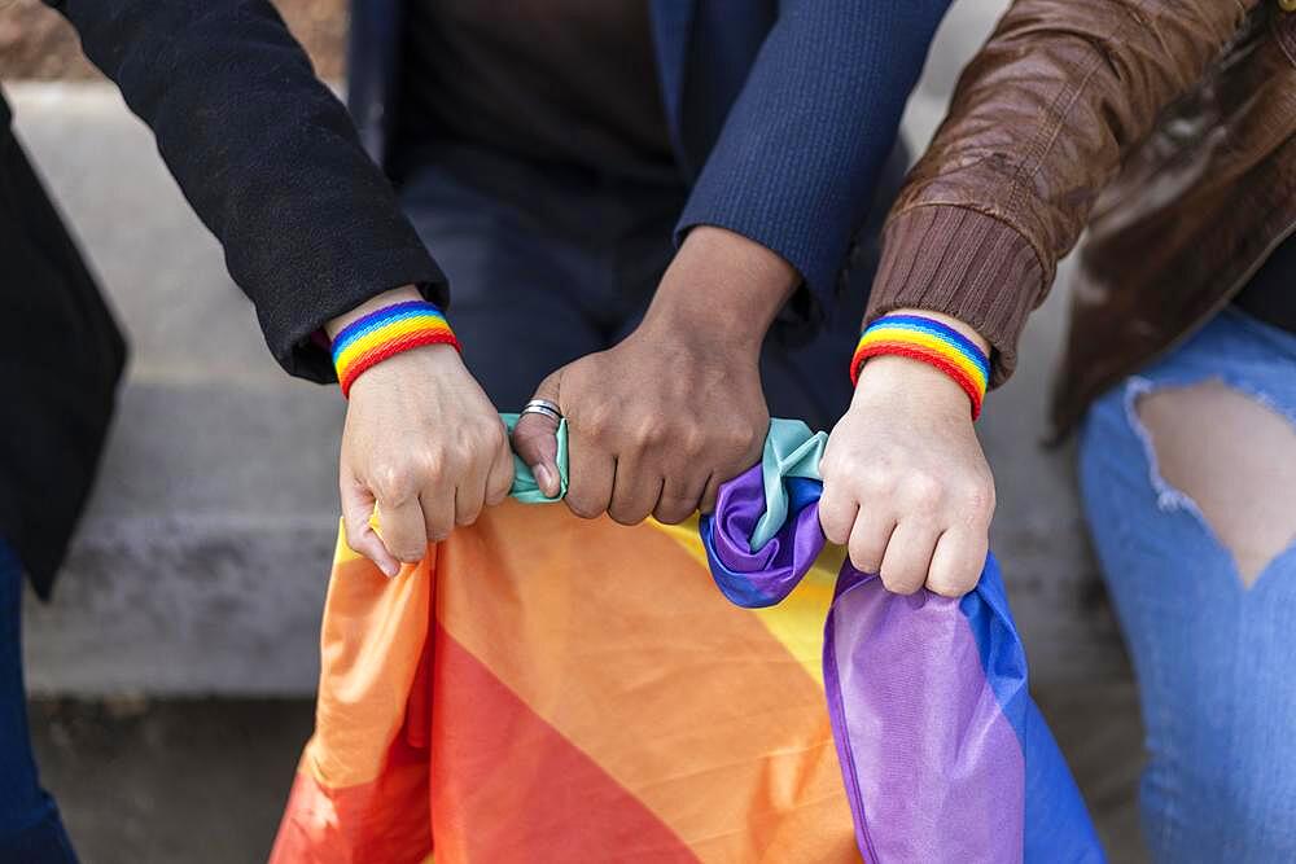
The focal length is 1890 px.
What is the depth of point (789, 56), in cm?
103.5
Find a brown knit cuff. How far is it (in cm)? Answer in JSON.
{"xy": [960, 275], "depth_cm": 95.5}
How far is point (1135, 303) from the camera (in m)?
1.23
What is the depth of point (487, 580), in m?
0.97
